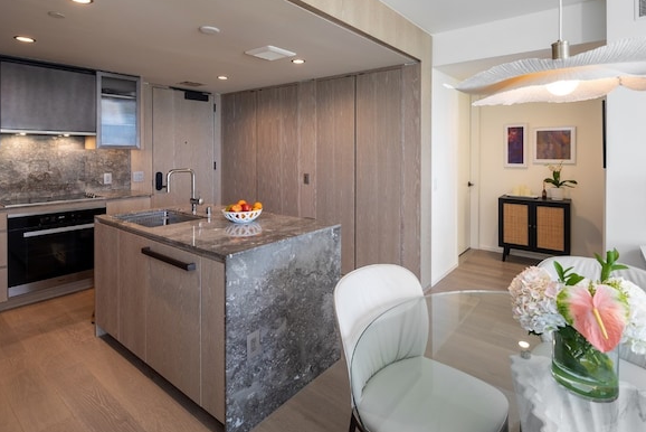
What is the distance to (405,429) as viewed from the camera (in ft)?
4.32

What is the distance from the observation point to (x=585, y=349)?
112cm

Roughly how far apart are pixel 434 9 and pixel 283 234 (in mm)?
2418

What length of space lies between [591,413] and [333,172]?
144 inches

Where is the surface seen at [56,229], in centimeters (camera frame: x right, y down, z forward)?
(-252, 13, 375)

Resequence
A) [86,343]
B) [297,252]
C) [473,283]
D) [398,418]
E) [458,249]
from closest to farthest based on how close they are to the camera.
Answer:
[398,418], [297,252], [86,343], [473,283], [458,249]

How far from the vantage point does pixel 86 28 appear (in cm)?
285

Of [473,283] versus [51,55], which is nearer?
[51,55]

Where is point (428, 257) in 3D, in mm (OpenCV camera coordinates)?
(1117, 441, 4061)

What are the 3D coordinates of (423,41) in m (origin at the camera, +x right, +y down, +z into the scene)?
(0.98, -1.70, 3.75)

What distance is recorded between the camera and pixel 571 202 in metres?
4.75

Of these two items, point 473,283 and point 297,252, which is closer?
point 297,252

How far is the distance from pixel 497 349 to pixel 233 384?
1320mm

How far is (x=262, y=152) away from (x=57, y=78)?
7.77ft

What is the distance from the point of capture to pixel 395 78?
3971mm

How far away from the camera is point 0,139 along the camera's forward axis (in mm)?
3810

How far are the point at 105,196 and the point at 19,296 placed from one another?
1197 millimetres

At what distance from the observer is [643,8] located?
8.88 feet

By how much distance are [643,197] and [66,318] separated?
185 inches

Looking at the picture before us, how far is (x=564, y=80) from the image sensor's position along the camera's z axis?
4.05 feet

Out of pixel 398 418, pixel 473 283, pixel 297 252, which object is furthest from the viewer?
pixel 473 283

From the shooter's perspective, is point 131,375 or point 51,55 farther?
point 51,55

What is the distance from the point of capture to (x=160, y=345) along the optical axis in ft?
7.64
